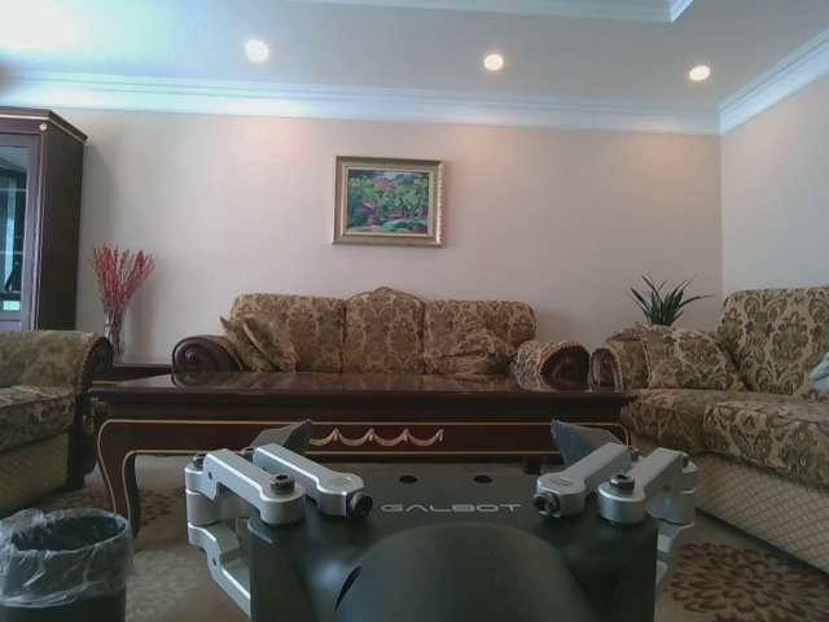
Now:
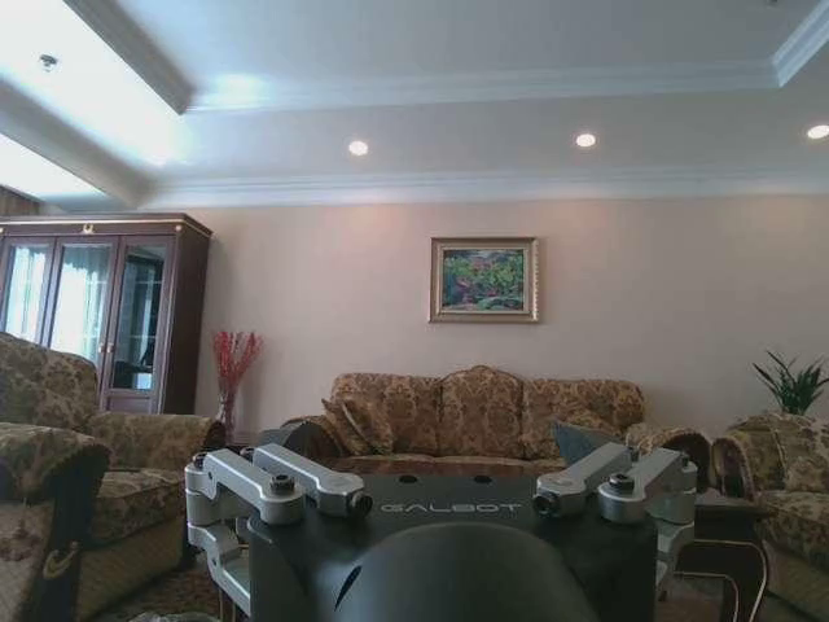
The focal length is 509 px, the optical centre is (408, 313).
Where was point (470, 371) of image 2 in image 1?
[374, 292]
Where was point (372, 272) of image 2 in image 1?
[273, 190]
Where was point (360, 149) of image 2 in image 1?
[261, 52]
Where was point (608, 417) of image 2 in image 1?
[503, 335]
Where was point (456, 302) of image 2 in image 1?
[361, 224]
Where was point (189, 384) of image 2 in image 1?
[68, 306]
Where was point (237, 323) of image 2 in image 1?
[122, 240]
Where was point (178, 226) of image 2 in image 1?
[42, 124]
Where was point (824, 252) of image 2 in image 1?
[694, 188]
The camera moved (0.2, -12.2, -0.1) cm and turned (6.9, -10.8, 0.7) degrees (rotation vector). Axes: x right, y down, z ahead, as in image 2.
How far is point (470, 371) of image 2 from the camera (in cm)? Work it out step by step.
Match in image 1: (374, 292)
Lens distortion: small
Without the rotation = (374, 292) rotated by (-6.9, 10.8, -0.7) degrees = (471, 353)
Disparity in y = 353 - 371 = -18 px
Pixels from centre = 353 - 313 = 40 px
Depth = (focal length * move down - pixels from centre * move ahead) / disparity = (509 * (-12.2) - 40 * (-0.1)) / (-18) = (-6209.8 - (-4)) / (-18) = -6205.8 / (-18) = 344.8 cm
